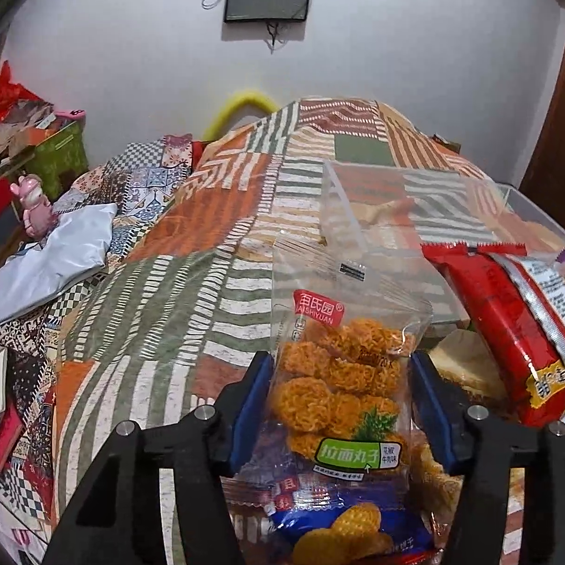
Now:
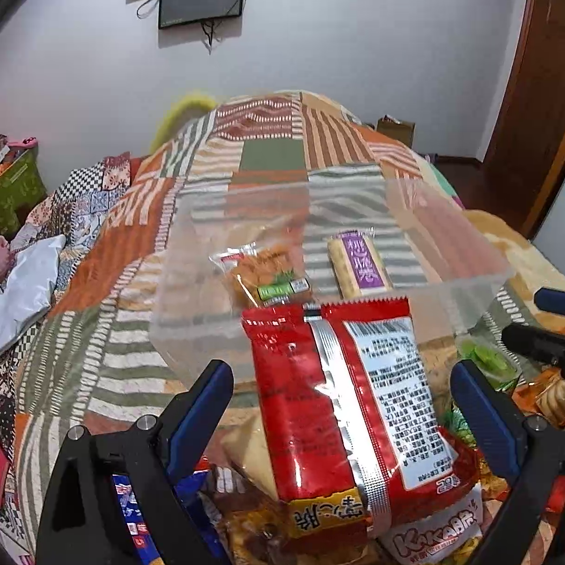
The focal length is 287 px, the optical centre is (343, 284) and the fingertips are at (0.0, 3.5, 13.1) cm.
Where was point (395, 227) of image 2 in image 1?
[483, 226]
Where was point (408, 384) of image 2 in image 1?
[561, 291]
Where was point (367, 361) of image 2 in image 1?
[534, 277]
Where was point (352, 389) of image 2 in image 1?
[534, 294]
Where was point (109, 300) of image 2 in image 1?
[226, 246]
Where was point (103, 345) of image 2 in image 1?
[218, 290]
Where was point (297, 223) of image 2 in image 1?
[403, 209]
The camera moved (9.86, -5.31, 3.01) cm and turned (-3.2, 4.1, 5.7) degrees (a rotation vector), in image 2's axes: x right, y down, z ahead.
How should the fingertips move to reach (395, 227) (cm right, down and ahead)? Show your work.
Match in image 1: (483, 226)
Lens distortion: too large to triangulate
Depth ≈ 35.5 cm
Right of the camera ≈ 6.6 cm
Down from the camera ≈ -7.1 cm
Offset = (right, down, depth) − fingertips = (6.6, -7.1, 35.5) − (0.0, 3.5, 13.1) = (6.6, -10.6, 22.4) cm
Between the fingers? no
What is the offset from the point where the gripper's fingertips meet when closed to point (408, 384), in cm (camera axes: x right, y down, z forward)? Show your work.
Match in image 1: (561, 291)
Lens distortion: too large to triangulate
Depth ≈ 11.1 cm
Right of the camera ≈ 2.7 cm
Down from the camera ≈ 4.2 cm
Offset = (right, down, depth) − fingertips = (2.7, 4.2, 11.1) − (0.0, 3.5, 13.1) = (2.7, 0.7, -2.0) cm
Between the fingers? maybe
